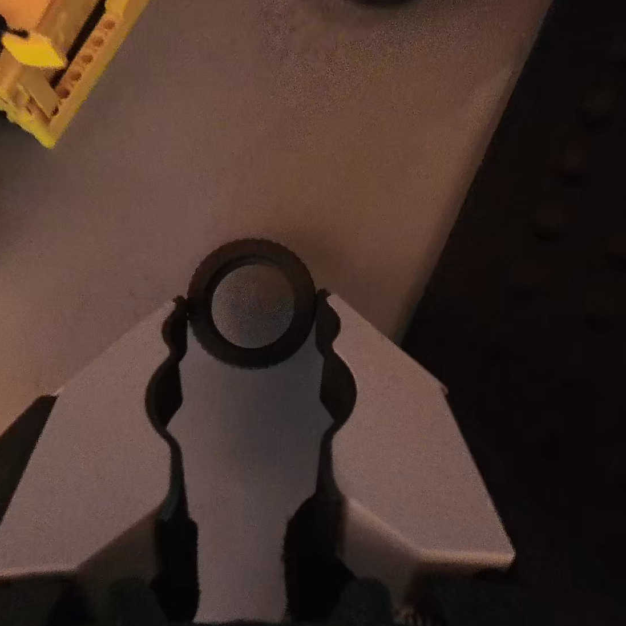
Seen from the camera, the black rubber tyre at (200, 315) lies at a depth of 6 in.
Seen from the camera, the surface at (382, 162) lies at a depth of 7 in.
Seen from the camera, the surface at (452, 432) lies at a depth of 3 in.
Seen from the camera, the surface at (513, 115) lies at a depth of 7 in.
